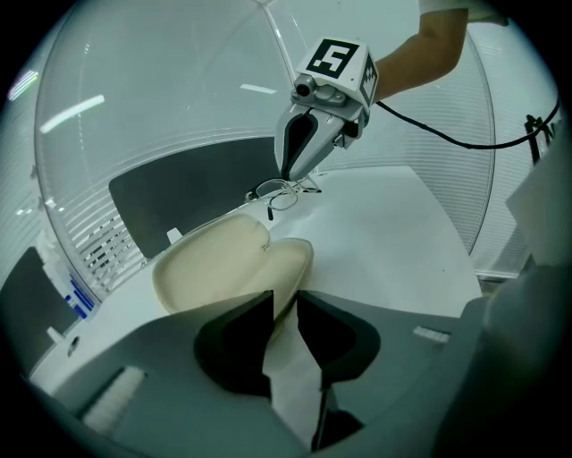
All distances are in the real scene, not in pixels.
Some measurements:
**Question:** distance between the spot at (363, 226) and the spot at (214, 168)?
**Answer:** Approximately 47.2 cm.

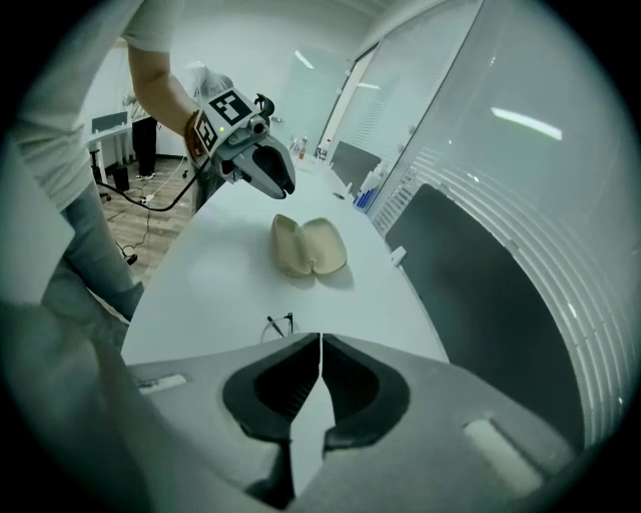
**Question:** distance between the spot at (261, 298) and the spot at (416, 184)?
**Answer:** Approximately 59.7 cm.

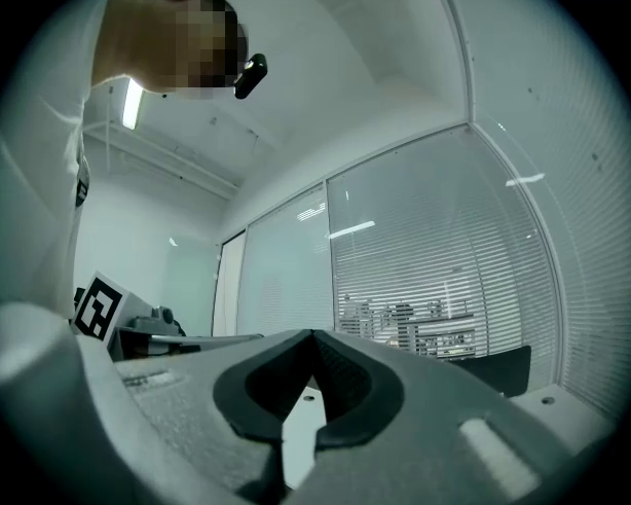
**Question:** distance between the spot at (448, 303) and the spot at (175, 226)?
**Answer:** Approximately 339.0 cm.

